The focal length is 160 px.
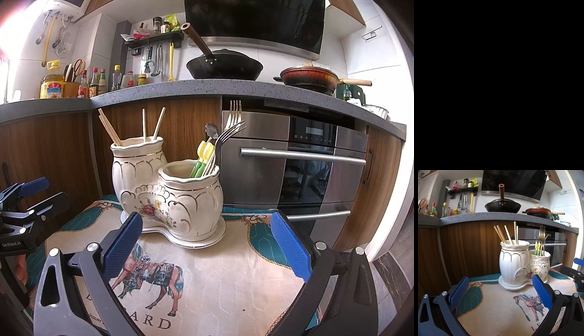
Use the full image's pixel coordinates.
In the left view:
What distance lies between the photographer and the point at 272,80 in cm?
85.0

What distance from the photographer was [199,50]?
834 mm

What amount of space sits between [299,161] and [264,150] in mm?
144

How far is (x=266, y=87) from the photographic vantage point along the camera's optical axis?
14.12 inches

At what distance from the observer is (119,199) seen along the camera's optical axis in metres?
0.214

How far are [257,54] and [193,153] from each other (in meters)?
0.871

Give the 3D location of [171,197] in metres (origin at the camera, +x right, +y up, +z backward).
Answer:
(-0.039, -0.034, -0.186)

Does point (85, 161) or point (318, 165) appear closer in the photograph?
point (318, 165)

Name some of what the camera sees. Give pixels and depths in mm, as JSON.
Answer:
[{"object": "white ceramic double holder", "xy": [165, 201], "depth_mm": 192}, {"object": "quilted horse-print mat", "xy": [232, 279], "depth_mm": 164}, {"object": "red pan", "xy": [309, 76], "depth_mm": 502}, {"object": "steel oven", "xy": [297, 168], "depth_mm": 444}]

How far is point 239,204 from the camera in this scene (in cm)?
50.9

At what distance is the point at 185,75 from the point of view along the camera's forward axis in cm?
90.1

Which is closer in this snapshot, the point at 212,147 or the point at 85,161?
the point at 212,147

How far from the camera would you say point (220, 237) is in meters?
0.219

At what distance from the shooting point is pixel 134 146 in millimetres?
192

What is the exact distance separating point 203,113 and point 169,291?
16.47 inches

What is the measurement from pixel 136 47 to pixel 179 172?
1126 millimetres

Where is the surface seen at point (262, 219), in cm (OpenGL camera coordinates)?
(11.0, -9.6, -28.0)

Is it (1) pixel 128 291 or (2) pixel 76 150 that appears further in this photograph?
(2) pixel 76 150
